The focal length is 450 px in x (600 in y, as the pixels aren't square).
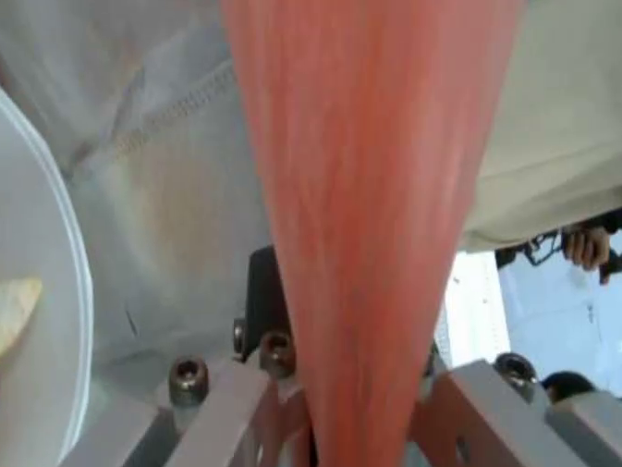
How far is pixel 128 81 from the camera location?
260 mm

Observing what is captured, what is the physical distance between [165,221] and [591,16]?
2.385ft

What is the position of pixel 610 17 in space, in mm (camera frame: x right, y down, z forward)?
(443, -241, 714)

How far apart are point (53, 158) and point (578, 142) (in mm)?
737

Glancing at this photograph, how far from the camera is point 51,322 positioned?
0.292 m

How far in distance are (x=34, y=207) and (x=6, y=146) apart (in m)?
0.033

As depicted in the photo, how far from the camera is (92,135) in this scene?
279 mm

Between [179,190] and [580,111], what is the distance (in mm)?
684

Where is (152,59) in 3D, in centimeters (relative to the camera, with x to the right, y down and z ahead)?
(-8.9, -7.3, 25.0)

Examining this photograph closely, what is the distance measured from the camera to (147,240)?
29.5 cm

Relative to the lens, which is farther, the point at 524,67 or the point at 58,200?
the point at 524,67

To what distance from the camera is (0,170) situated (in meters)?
0.271

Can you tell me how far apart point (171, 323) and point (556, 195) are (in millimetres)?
697

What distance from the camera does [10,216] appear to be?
28.1 cm

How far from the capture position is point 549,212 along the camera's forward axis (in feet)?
2.649

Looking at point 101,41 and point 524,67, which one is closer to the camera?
point 101,41

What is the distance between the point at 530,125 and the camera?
0.756 m

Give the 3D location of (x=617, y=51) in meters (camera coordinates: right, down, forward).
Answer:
(0.449, -0.201, 0.706)

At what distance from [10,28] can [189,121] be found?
0.115m

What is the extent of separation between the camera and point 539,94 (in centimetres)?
75.2
